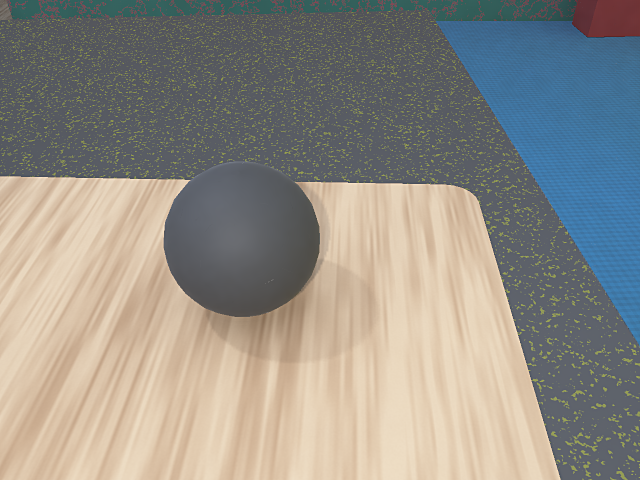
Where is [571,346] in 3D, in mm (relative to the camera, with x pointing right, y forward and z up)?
(91, 208, -38)

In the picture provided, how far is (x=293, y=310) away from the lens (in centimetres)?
22.3

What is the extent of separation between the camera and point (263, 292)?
0.192 meters

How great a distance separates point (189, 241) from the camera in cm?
18.8

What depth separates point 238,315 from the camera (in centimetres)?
20.3

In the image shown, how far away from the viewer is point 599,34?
9.396 ft

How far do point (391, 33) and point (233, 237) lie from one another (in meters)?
0.347

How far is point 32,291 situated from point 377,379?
143mm

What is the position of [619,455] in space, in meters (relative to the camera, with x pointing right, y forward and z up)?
(0.090, 0.174, -0.065)

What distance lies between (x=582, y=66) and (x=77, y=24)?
8.432 feet

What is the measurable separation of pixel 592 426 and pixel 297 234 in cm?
11.2

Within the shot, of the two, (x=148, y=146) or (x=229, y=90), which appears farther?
(x=229, y=90)

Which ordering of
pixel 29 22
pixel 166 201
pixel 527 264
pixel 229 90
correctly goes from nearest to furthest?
pixel 527 264 < pixel 166 201 < pixel 229 90 < pixel 29 22

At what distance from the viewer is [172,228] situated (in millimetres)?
194

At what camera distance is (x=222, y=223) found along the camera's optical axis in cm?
18.4

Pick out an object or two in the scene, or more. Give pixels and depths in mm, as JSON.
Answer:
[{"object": "ball", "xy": [241, 239], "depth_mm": 184}]

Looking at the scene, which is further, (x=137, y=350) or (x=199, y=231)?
(x=137, y=350)

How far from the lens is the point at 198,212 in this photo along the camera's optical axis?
0.188m
